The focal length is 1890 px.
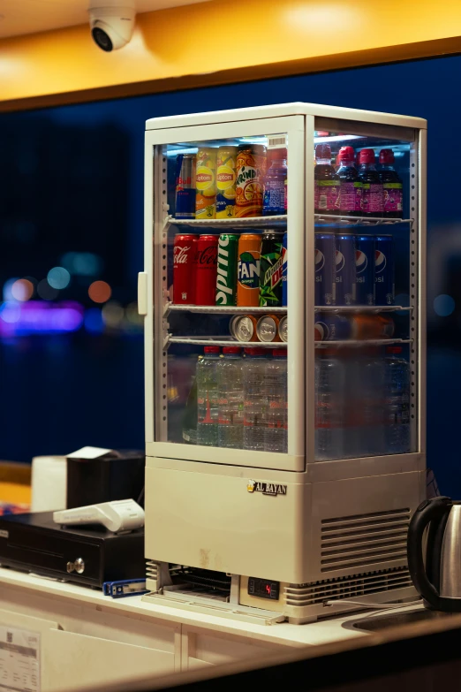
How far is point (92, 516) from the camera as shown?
5773mm

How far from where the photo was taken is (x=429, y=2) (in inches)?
236

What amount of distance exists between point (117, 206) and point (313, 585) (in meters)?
3.31

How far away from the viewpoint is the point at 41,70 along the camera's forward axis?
829cm

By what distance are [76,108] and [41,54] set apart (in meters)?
0.32

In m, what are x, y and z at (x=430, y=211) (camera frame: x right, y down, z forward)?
(0.64, -0.43, 6.07)

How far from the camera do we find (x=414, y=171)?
535 cm

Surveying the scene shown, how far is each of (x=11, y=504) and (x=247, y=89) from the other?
2.34 meters

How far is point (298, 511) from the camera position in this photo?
191 inches

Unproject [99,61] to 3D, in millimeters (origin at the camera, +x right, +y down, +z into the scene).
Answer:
(-545, -1181, 7852)

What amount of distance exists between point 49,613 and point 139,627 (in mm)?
549

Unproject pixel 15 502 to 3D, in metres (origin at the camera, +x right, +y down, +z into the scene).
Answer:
(-0.97, 0.70, 8.50)

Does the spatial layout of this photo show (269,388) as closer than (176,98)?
Yes

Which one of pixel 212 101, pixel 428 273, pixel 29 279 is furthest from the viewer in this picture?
pixel 29 279

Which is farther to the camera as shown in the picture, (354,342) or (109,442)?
(109,442)

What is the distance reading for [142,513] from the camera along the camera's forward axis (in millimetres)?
5824

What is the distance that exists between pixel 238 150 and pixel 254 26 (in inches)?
67.9

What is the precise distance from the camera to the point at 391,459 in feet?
17.2

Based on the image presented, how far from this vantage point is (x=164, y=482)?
5410mm

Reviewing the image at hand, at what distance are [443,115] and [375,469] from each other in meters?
1.39

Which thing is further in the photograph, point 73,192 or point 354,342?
point 73,192

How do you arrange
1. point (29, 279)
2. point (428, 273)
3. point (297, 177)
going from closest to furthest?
point (297, 177)
point (428, 273)
point (29, 279)

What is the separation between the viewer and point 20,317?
28.3 feet
